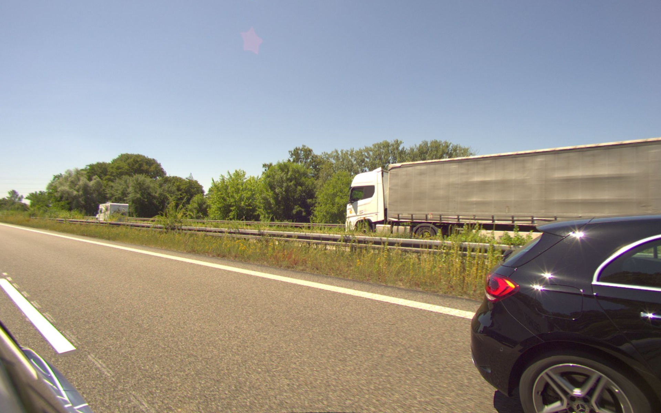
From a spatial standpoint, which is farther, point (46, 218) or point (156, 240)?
point (46, 218)

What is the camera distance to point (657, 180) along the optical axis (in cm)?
1116

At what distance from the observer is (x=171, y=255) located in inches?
451

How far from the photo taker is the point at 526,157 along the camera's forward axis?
45.0 ft

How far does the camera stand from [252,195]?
53.3 m

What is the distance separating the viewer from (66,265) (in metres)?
9.48

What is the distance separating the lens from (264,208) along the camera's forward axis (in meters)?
47.0

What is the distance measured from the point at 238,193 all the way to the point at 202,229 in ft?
145

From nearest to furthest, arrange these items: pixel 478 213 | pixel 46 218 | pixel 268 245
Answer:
pixel 268 245, pixel 478 213, pixel 46 218

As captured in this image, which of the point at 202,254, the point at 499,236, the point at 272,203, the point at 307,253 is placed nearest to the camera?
the point at 307,253

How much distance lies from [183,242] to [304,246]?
6402 millimetres

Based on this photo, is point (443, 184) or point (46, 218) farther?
point (46, 218)

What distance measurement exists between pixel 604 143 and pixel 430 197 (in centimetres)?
660

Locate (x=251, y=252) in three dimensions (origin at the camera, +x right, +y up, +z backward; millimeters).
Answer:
(-2199, -1351, -10235)

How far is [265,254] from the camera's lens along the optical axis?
36.8 ft

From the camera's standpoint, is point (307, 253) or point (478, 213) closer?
point (307, 253)

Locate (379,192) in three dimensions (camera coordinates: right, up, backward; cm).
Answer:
(283, 66, -1799)

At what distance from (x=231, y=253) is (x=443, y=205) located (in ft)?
32.0

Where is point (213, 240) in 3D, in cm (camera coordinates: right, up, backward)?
(-414, -128, -1278)

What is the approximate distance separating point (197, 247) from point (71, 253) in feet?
14.8

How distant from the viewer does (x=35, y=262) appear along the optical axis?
10.3 metres

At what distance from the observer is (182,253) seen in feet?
39.3

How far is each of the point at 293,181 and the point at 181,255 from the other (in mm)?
37844
